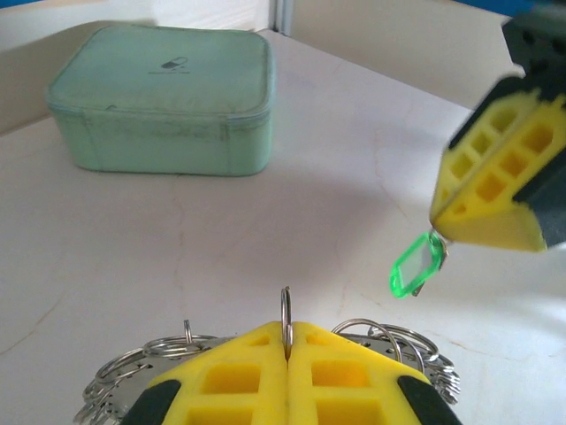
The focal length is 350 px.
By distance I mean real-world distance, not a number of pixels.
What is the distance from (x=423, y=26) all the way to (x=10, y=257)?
735 mm

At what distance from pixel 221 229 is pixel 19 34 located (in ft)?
1.256

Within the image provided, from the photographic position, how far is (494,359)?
0.306 m

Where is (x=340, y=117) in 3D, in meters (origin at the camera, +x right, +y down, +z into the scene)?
(0.090, -0.150, 0.551)

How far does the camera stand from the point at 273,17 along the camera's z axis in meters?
0.811

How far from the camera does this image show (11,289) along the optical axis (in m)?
0.315

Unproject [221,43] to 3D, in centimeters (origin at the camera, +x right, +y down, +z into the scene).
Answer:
(-8.8, -23.7, 48.8)

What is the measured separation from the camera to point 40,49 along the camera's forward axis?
479 mm

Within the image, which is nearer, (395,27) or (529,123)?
(529,123)

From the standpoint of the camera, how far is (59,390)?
0.864 ft

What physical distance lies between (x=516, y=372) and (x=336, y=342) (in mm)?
312

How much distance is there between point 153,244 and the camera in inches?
14.17

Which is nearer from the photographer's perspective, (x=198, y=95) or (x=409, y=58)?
(x=198, y=95)

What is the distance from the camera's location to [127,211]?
38.8 centimetres

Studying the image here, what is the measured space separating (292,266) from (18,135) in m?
0.412

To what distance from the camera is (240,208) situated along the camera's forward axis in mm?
404

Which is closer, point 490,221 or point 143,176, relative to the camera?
point 490,221
